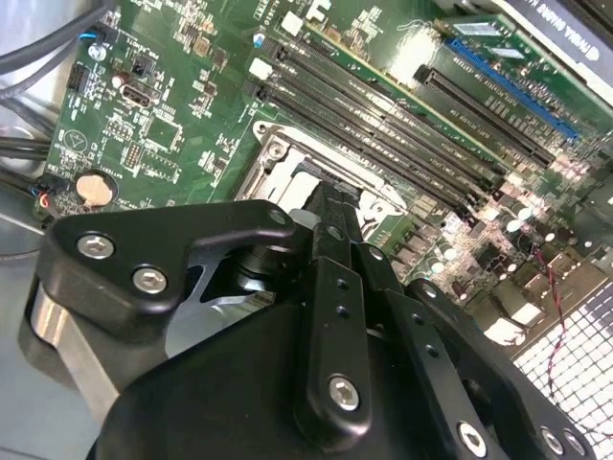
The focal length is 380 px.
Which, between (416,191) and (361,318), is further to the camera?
(416,191)

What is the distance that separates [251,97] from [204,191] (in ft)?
0.224

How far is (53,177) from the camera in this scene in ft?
0.706

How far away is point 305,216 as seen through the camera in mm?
131

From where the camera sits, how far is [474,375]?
9.5cm

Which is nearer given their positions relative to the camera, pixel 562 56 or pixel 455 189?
pixel 562 56

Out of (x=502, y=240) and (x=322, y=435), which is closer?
(x=322, y=435)

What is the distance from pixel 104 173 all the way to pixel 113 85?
50 mm

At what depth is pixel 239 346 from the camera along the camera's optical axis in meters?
0.070

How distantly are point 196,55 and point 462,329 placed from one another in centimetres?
17.1

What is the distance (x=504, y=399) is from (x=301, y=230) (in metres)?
0.069

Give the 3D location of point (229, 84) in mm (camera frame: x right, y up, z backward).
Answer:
(-39, 74, -195)

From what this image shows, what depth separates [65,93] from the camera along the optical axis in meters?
0.196

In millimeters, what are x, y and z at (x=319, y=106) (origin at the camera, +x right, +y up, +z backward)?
(8, 63, -198)

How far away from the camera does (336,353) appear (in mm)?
70

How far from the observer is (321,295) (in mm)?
84

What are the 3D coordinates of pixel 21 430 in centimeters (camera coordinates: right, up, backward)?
(-11.1, -8.0, -14.8)

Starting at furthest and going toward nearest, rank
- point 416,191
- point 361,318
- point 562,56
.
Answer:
1. point 416,191
2. point 562,56
3. point 361,318

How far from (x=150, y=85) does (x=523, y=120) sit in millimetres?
200

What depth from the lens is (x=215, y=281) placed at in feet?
0.345

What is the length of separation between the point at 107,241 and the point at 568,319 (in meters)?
0.256

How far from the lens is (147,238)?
7.8cm

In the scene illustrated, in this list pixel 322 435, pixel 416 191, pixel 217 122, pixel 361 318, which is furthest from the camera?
pixel 416 191
